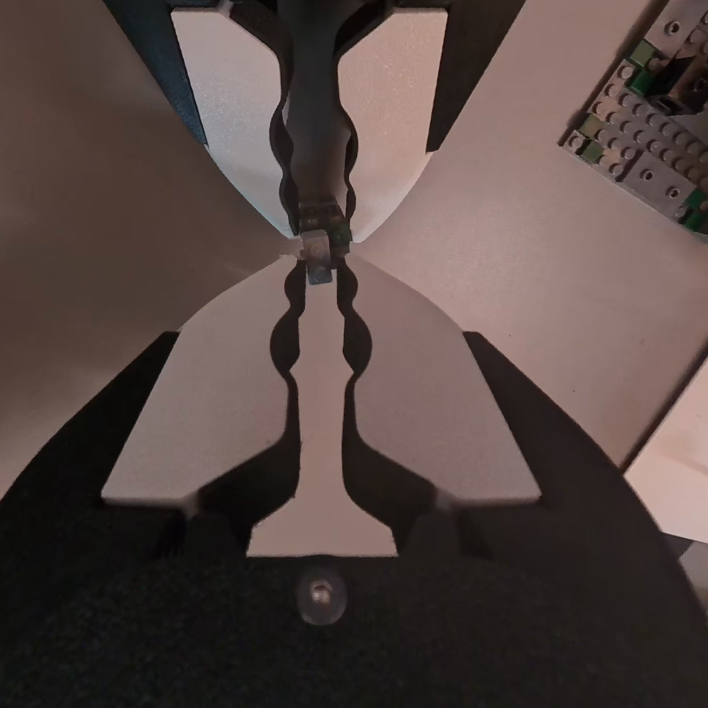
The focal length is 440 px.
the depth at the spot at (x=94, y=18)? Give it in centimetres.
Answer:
14.6 cm.
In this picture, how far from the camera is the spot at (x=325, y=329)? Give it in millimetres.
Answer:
Roughly 225 mm.
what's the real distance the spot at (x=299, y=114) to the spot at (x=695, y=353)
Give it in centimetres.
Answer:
They're about 24.7 cm apart.
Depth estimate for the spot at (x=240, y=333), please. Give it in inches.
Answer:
I'd estimate 3.7 in.
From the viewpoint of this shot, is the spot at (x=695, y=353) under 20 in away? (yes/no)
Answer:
yes
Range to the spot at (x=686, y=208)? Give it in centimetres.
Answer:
The camera is 21.0 cm from the spot at (x=686, y=208).
